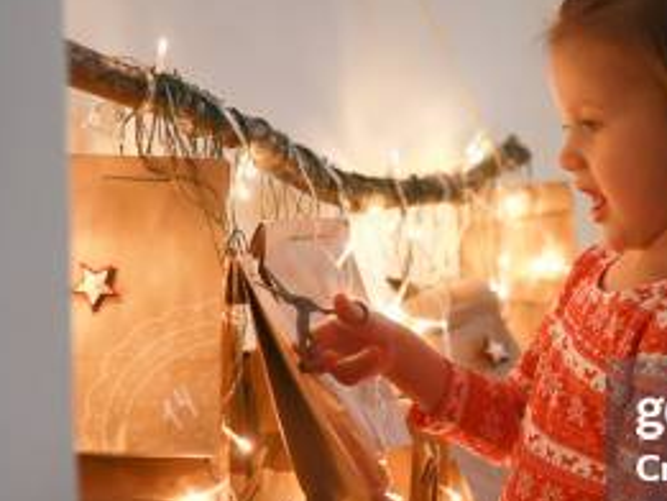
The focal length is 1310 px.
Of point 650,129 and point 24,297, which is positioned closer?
point 24,297

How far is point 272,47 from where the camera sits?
121 cm

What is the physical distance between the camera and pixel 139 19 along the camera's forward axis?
1.05 meters

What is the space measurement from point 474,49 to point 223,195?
2.36 feet

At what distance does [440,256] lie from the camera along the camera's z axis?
1.47 metres

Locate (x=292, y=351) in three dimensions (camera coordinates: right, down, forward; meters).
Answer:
(-0.03, 0.07, 0.93)

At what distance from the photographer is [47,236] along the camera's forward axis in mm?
655

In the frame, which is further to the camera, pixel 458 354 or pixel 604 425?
pixel 458 354

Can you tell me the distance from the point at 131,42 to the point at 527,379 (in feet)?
1.36

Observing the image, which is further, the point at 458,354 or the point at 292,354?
the point at 458,354

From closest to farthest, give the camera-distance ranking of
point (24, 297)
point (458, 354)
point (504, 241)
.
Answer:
point (24, 297)
point (458, 354)
point (504, 241)

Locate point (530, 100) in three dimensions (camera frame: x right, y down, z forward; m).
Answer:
(0.26, -0.20, 1.73)

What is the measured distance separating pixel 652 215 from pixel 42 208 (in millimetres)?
458

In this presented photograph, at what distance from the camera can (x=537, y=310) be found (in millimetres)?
1492

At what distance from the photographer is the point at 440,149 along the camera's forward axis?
1493mm

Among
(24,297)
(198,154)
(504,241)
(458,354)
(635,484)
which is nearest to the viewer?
(24,297)

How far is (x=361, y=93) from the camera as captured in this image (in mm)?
1344

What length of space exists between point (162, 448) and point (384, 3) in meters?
0.64

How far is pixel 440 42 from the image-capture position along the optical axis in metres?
1.49

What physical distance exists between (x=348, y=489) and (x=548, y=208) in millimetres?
683

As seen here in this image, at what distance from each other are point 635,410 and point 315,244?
283 mm

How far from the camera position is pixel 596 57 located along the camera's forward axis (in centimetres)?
92

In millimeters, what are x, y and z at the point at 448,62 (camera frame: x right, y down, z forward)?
(133, -218, 1514)
